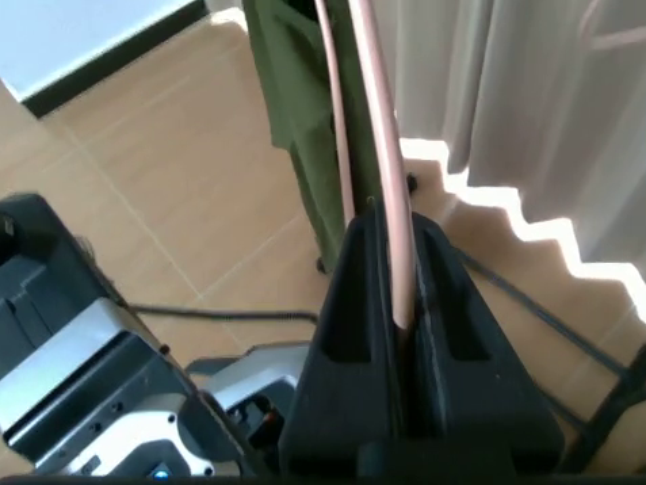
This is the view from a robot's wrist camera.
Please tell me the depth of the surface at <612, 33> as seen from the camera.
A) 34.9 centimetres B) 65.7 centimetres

B

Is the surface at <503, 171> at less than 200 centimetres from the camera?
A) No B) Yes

B

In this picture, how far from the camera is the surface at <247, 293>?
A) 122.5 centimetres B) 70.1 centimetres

A

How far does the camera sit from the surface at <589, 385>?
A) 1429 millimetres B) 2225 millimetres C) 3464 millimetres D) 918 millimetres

D

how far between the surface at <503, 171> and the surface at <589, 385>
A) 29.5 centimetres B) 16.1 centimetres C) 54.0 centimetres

C

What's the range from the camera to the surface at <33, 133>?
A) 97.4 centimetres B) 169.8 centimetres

B

